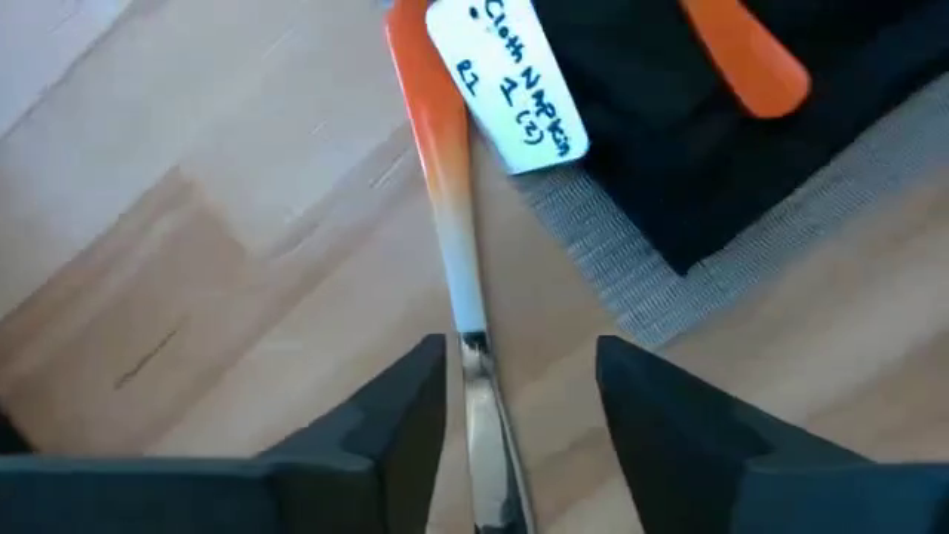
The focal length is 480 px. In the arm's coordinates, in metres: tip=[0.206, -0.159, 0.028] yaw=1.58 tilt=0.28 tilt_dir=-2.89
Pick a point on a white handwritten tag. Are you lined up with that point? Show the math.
White handwritten tag: at (509, 77)
Where the gripper would land: (520, 322)
Offset right in the image ≈ -0.003 m
Offset up in the image ≈ 0.068 m
Image right, in the arm's axes = (cos(yaw), sin(yaw)) = (cos(1.58), sin(1.58)) = (-0.009, 1.000)
Image up, in the arm's axes = (-sin(yaw), cos(yaw)) = (-1.000, -0.009)
Move = offset right × image right + offset up × image up = -0.003 × (-0.009, 1.000) + 0.068 × (-1.000, -0.009) = (-0.068, -0.004) m
New position = tip + move = (0.206, -0.159) + (-0.068, -0.004) = (0.138, -0.163) m
Distance to move = √((-0.068)² + (-0.004)²) = 0.068 m
Lined up (within 0.02 m)? 0.068 ≥ 0.02, so no
